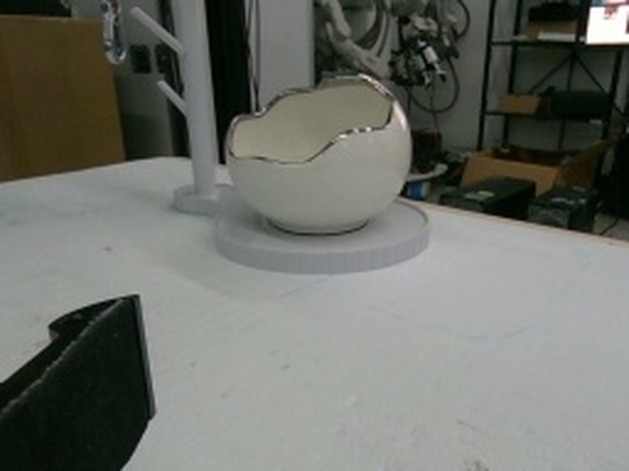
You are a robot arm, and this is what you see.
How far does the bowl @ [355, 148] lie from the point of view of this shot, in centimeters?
about 33.7 centimeters
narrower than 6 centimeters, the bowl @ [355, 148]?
nope
